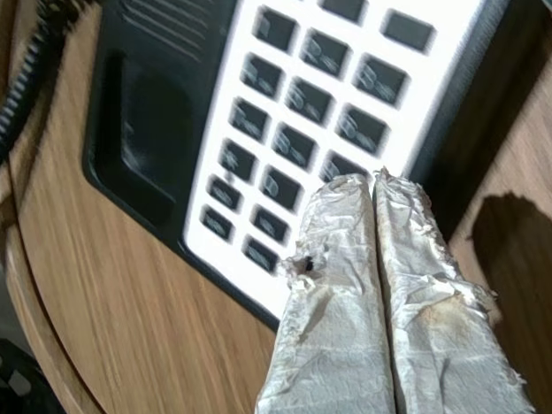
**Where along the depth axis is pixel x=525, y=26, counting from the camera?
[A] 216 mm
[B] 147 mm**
B

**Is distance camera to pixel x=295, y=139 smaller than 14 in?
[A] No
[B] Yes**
B

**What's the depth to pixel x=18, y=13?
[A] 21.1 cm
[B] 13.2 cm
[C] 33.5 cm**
C

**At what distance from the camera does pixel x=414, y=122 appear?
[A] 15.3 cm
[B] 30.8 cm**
A

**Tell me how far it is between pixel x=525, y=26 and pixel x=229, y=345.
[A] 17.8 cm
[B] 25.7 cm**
A

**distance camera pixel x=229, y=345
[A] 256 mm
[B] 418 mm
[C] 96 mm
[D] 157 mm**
A

